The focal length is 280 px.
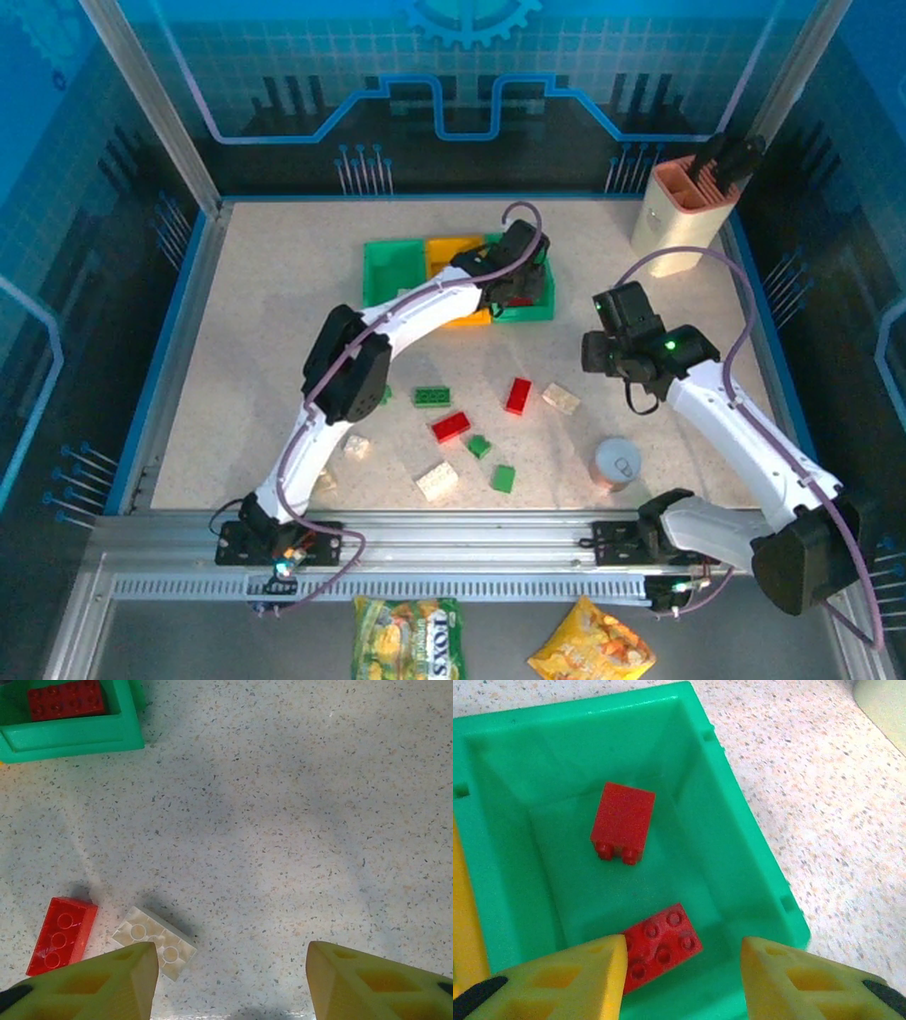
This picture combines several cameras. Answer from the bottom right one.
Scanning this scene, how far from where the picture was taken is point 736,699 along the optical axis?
249 mm

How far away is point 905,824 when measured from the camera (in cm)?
24.1

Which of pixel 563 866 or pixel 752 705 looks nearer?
pixel 563 866

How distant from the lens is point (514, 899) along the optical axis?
0.364 ft

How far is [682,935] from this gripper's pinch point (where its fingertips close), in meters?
0.07

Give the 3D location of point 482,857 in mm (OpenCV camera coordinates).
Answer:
(-76, 3, 105)

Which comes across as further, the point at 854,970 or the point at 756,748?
the point at 756,748

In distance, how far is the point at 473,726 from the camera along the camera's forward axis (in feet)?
0.40

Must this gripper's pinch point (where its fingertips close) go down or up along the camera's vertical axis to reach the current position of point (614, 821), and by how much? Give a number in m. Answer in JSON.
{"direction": "up", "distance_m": 0.051}

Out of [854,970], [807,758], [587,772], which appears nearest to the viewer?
[854,970]

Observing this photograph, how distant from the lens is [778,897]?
0.401 feet

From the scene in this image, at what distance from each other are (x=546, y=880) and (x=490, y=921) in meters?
0.07

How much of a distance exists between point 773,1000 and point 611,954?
43 mm

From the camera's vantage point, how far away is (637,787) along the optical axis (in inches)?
7.95

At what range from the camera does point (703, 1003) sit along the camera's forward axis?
0.14m

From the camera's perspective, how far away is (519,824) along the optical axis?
6.15 inches

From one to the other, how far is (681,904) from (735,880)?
3.9 centimetres

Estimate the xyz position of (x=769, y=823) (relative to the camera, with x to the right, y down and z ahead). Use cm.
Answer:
(7.2, -2.1, 22.0)

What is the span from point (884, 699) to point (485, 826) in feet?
1.09

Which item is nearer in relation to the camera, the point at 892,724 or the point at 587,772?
the point at 587,772

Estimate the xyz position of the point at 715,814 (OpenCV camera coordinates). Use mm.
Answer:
(19, -19, 149)

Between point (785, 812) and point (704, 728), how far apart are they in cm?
11.6

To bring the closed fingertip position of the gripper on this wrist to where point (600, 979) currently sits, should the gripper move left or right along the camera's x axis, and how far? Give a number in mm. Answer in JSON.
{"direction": "left", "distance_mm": 20}

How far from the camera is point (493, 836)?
0.11 metres

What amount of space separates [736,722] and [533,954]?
0.23 m

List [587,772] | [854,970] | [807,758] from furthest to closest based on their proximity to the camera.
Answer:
1. [807,758]
2. [587,772]
3. [854,970]

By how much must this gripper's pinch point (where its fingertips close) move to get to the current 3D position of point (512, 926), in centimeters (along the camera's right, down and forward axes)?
(-6.3, -0.6, 0.8)
